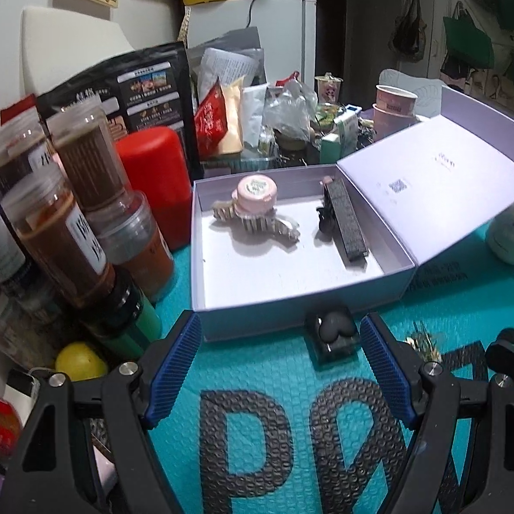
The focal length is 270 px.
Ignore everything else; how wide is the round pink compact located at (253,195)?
5.2 cm
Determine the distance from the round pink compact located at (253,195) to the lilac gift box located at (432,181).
22.8 cm
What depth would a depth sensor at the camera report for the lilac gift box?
29.4 cm
